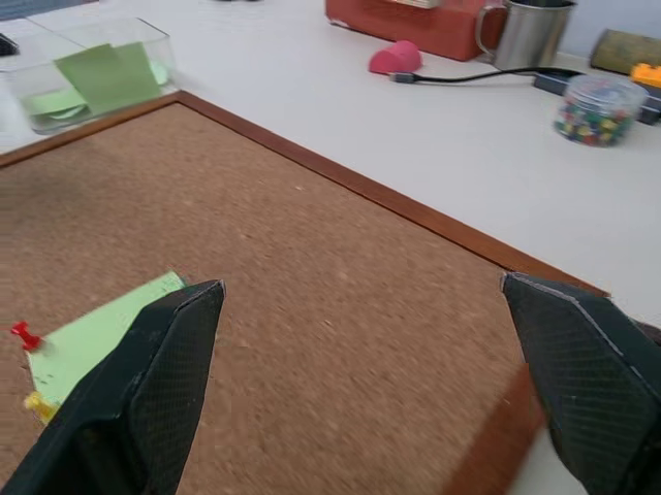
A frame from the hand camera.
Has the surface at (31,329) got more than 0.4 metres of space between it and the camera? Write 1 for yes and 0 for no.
0
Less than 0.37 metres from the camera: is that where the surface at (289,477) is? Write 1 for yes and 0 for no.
1
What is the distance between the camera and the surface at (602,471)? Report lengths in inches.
~2.6 inches
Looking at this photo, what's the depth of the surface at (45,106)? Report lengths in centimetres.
~37.1 centimetres
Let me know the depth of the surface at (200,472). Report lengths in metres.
~0.151 metres
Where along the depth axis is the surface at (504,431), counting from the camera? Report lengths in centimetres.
~16.0 centimetres
